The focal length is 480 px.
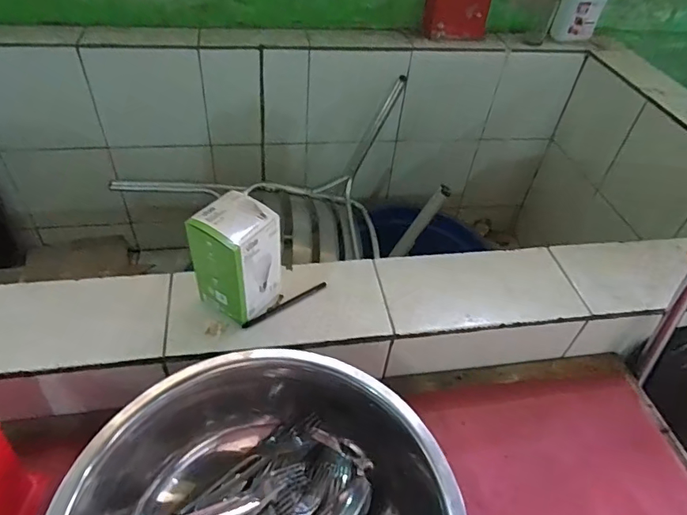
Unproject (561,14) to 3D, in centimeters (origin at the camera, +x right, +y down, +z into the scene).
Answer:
(66.4, -74.0, 146.9)

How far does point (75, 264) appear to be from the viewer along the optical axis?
1.67m

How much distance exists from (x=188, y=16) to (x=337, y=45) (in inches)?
18.19

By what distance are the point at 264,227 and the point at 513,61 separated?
56.27 inches

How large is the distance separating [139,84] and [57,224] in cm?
67.1

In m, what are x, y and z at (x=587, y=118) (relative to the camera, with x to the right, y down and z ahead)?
(0.782, -0.444, 1.544)

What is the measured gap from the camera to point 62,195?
1672 millimetres

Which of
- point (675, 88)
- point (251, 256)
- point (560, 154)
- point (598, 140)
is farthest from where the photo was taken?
point (560, 154)

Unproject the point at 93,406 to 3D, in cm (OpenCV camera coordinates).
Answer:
(-35.6, 21.3, 68.8)

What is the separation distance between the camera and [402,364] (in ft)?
2.33

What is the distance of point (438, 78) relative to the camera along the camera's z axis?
58.66 inches

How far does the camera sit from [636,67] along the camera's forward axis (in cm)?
133.5

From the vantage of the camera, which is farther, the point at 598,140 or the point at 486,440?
the point at 598,140

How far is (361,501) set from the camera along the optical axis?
0.57 metres

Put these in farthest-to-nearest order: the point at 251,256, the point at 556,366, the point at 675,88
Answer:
the point at 675,88 → the point at 556,366 → the point at 251,256

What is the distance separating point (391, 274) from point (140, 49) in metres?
1.03

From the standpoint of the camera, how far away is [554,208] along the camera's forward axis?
173.2 centimetres

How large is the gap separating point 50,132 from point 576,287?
1.59 m

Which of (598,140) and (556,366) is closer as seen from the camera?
(556,366)

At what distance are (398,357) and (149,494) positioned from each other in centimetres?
36.1

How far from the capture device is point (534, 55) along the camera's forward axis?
1.62 metres

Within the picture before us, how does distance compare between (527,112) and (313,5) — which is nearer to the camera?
(313,5)

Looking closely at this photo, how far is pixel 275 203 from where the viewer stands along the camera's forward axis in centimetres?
156.2
